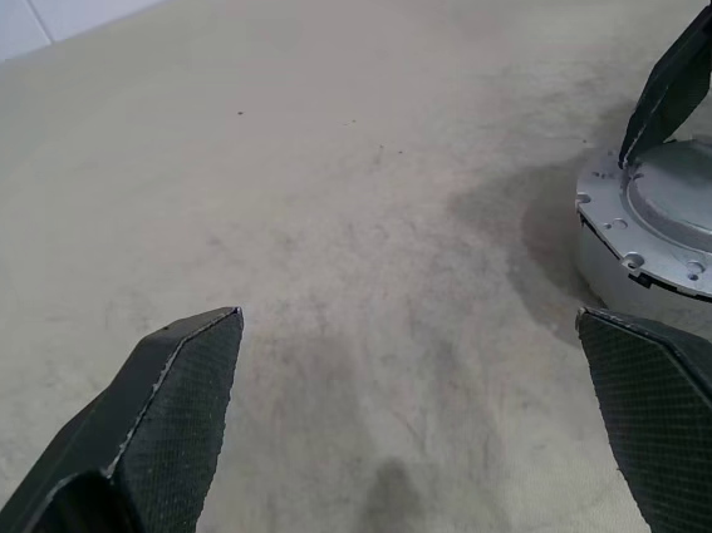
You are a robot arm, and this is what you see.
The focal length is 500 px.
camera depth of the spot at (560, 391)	0.162 metres
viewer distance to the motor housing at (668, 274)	0.150 metres
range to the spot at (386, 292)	0.209 metres
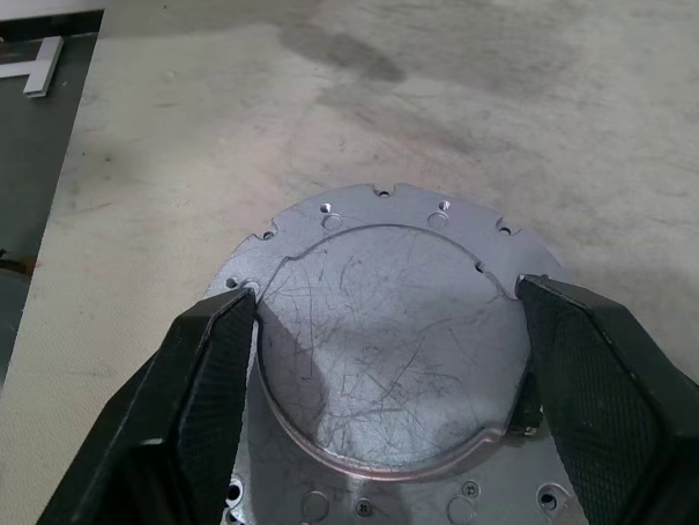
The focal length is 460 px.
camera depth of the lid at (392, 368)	0.096 metres
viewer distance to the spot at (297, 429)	0.091 metres
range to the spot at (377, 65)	0.205 metres
